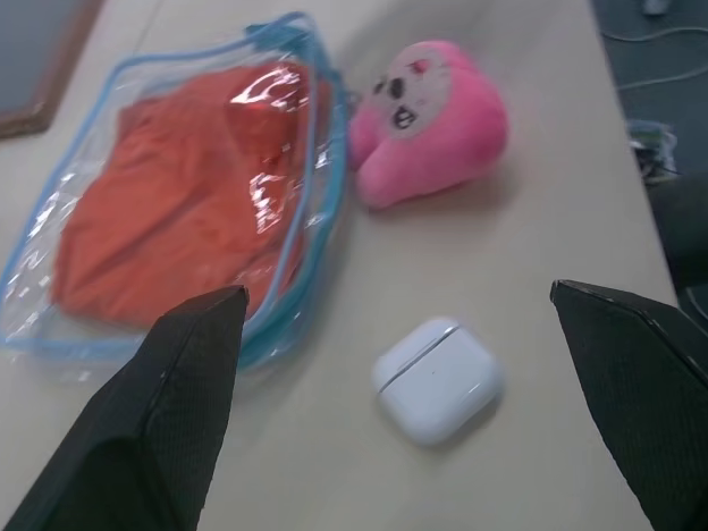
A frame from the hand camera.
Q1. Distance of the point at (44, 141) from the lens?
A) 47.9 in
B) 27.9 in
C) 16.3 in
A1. C

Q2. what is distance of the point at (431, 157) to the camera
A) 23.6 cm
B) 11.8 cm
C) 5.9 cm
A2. A

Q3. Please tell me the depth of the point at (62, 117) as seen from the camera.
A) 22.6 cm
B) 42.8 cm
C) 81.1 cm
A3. B

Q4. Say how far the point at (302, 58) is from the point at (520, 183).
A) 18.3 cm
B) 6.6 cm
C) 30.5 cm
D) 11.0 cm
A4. A

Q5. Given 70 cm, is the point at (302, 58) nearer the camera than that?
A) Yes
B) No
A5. A

